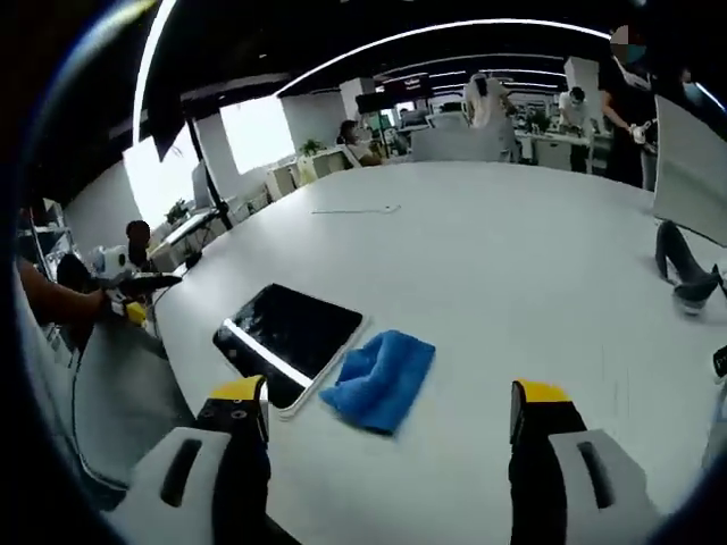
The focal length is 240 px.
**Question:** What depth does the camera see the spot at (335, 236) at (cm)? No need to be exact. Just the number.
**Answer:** 54

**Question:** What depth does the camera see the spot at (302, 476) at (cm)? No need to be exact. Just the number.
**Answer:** 15

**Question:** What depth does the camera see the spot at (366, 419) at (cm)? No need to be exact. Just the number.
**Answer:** 18

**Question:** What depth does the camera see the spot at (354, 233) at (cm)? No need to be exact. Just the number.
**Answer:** 53

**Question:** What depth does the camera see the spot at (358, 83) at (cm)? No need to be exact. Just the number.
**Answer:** 444

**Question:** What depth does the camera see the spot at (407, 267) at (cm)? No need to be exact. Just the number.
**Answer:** 38

